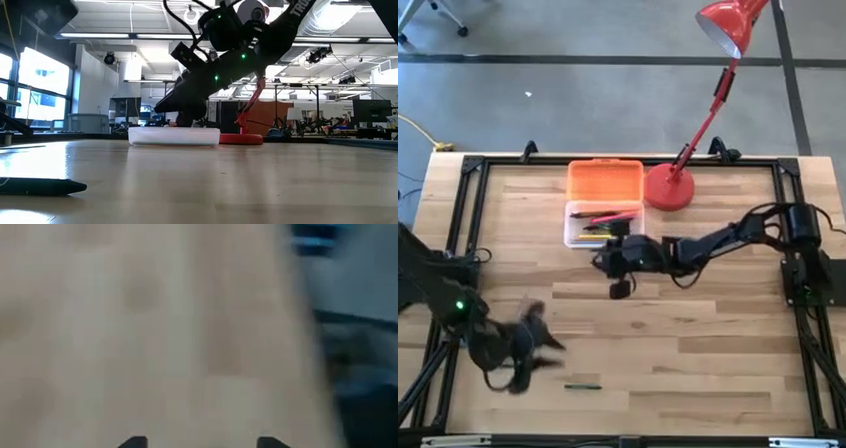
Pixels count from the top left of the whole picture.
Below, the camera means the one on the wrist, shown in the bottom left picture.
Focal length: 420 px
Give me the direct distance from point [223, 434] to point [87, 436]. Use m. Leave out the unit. 0.094
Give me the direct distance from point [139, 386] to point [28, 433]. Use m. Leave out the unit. 0.083
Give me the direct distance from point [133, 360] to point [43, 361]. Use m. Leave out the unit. 0.064
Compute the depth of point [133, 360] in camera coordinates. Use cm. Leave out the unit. 31.1
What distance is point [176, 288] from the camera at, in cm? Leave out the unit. 37.3
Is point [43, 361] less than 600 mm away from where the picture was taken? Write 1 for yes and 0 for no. 1
